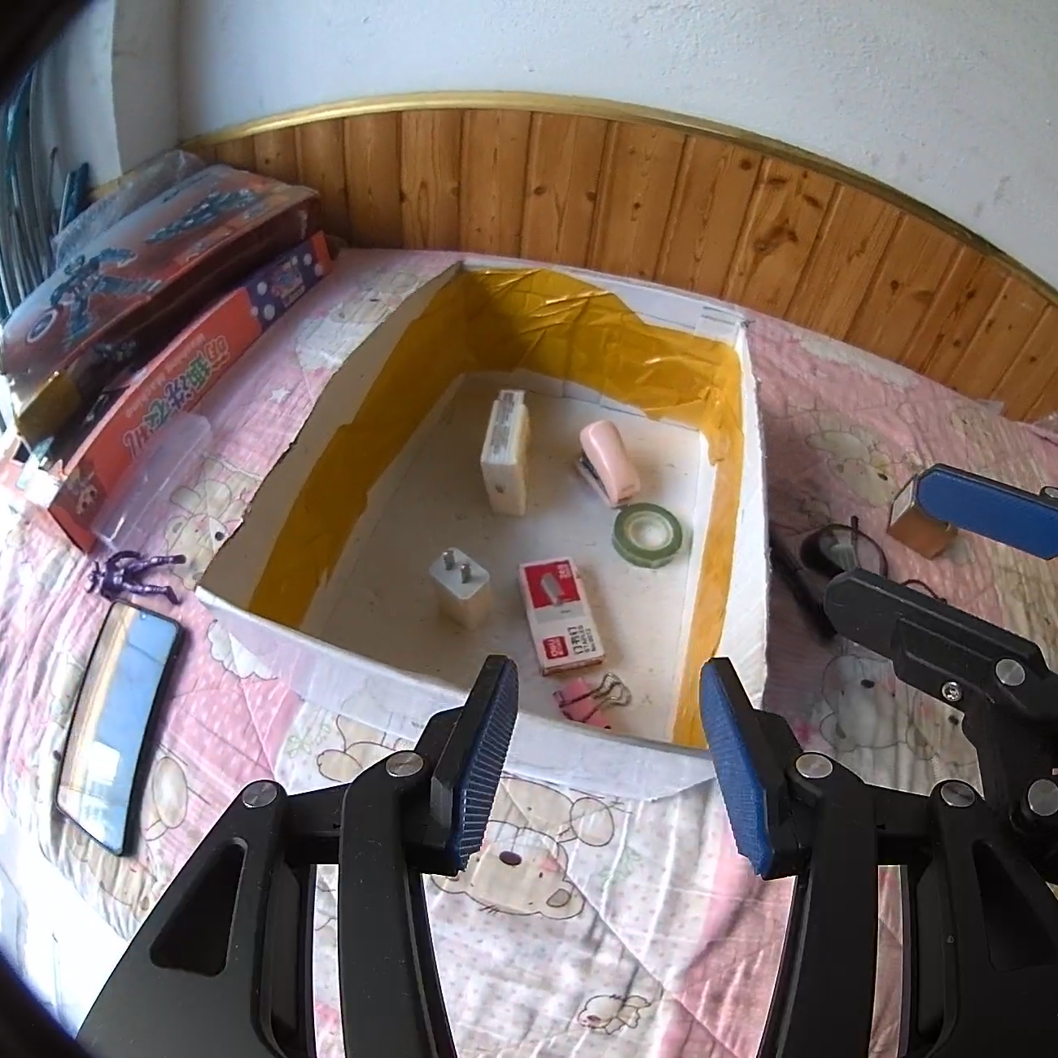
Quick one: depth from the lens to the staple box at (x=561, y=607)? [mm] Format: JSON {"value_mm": 293}
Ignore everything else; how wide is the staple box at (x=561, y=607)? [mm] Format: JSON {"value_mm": 38}
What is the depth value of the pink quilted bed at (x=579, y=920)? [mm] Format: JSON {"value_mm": 203}
